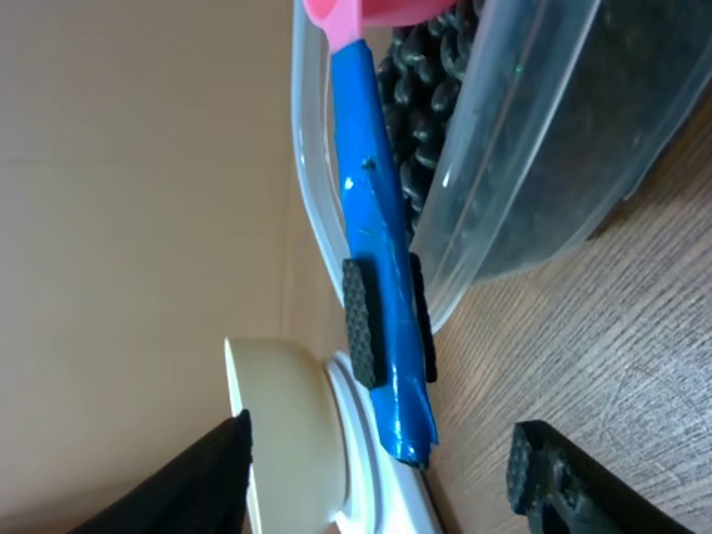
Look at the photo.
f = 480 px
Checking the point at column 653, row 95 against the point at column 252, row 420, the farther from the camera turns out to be the point at column 252, row 420.
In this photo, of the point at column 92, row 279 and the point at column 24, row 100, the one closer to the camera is the point at column 24, row 100.
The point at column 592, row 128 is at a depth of 97mm.
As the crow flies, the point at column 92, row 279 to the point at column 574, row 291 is 603mm.
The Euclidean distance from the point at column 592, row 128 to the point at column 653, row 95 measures 16mm.
